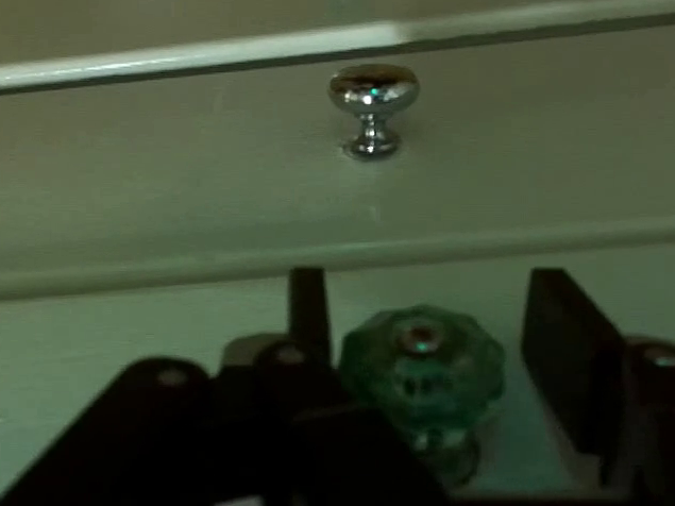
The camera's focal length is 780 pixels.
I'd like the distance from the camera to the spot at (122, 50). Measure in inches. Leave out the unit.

14.3

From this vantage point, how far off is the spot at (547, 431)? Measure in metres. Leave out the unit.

0.161

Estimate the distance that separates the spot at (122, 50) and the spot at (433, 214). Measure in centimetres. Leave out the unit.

19.9

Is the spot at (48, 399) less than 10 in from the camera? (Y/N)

Y

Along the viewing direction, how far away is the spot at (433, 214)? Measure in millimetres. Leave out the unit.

240

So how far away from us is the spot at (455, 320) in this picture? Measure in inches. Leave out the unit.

5.8

